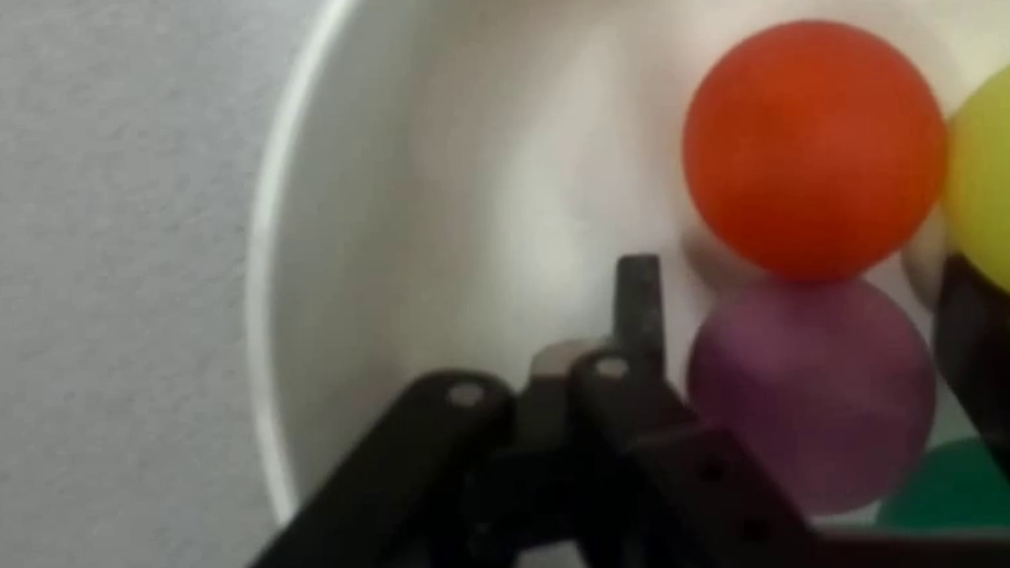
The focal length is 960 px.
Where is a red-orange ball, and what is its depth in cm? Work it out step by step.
Location: (817, 128)
Endpoints: (723, 57), (906, 241)
Span in pixels = √((906 − 723)² + (241 − 57)²) = 260 px
Real span ≈ 4.2 cm
Depth = focal length × real span / span in pixels = 960 × 4.2 / 260 = 15.5 cm
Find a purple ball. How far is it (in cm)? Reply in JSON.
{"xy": [810, 374], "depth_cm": 15.2}
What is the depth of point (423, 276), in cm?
15.7
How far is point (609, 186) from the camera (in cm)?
17.0
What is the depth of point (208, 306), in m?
0.205
